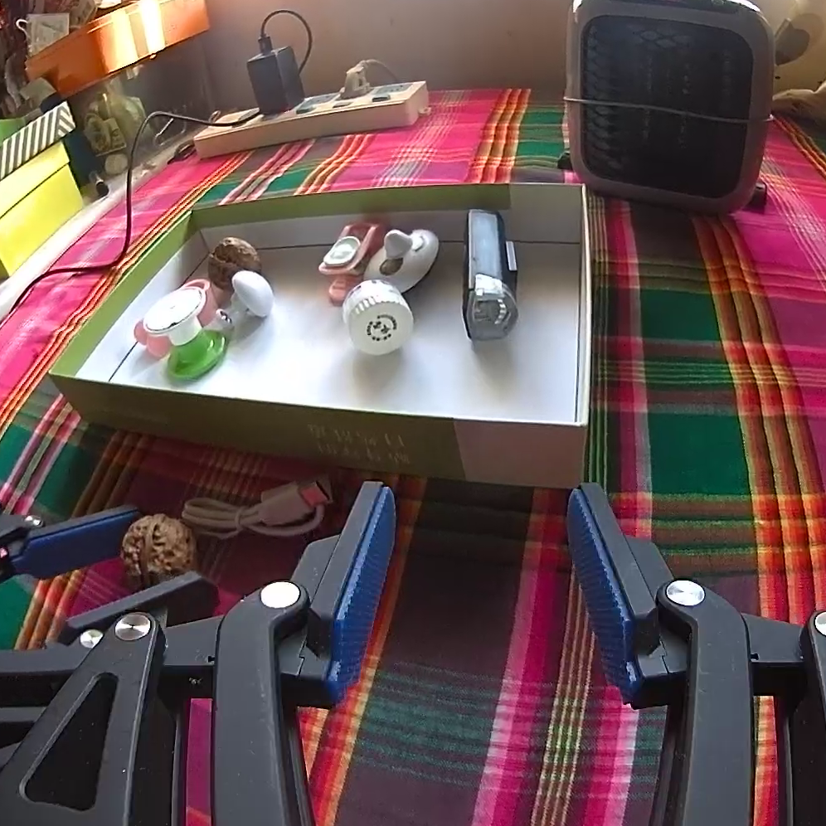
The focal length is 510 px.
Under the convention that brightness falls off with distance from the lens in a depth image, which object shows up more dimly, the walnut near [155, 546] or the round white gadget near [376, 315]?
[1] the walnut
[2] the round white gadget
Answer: [2]
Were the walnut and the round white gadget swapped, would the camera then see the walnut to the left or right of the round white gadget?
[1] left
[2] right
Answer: [2]
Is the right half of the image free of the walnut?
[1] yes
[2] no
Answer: [1]
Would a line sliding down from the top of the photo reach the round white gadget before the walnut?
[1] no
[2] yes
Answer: [2]
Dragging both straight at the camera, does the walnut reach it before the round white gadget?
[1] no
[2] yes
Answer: [2]
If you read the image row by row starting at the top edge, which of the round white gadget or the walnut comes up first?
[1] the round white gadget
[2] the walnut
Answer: [1]
